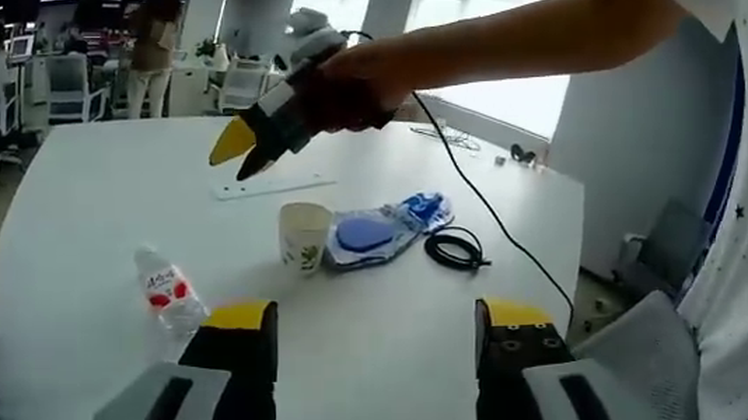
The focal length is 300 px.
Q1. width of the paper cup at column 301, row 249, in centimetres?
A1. About 5.8 cm.

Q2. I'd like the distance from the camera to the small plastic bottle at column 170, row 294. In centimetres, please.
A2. About 20.1 cm.

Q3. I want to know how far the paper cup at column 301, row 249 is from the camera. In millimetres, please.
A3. About 341 mm.

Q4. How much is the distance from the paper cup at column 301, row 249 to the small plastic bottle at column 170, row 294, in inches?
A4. About 6.7 in.

